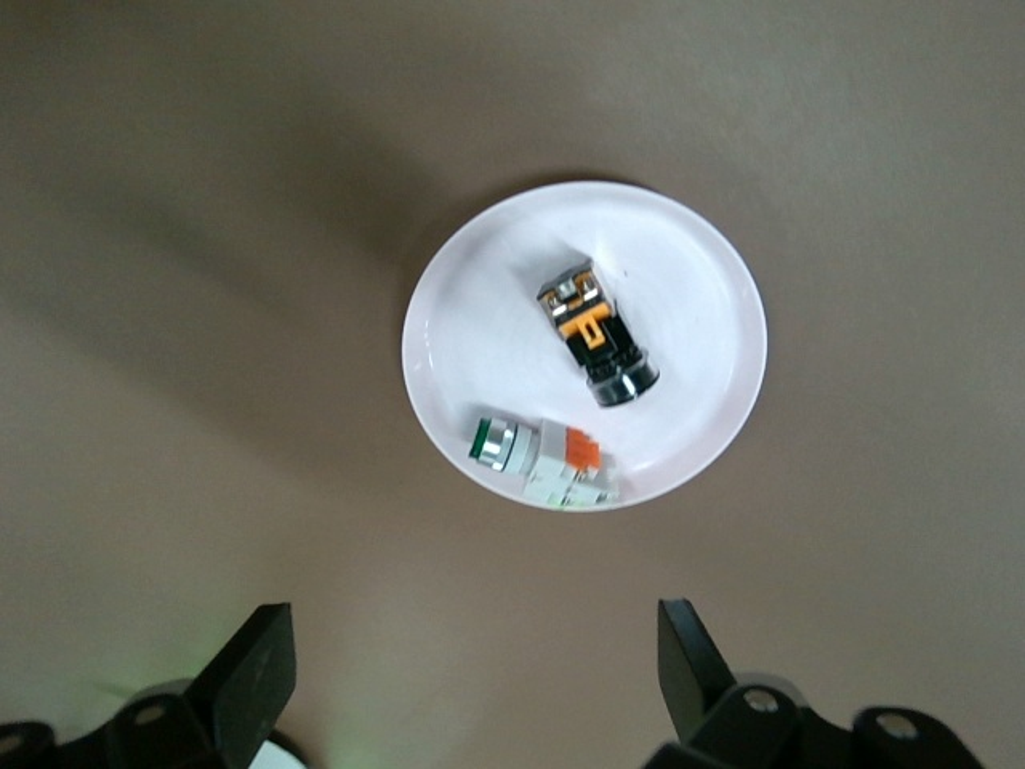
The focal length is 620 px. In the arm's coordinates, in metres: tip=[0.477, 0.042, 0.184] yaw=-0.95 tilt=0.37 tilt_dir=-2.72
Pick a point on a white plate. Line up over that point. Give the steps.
White plate: at (482, 351)
Where the gripper would land: (518, 340)
Offset right in the picture ~ -0.019 m
Offset up in the picture ~ -0.006 m
Picture right, in the arm's axes = (cos(yaw), sin(yaw)) = (cos(-0.95), sin(-0.95)) = (0.582, -0.813)
Picture up, in the arm's axes = (-sin(yaw), cos(yaw)) = (0.813, 0.582)
Move = offset right * picture right + offset up * picture up = -0.019 * (0.582, -0.813) + (-0.006) * (0.813, 0.582) = (-0.016, 0.012) m
New position = tip + move = (0.477, 0.042) + (-0.016, 0.012) = (0.461, 0.054) m
Length of the move = sqrt((-0.016)**2 + 0.012**2) = 0.02000 m
Lined up before the move (within 0.02 m)? 0.02000 >= 0.02, so no
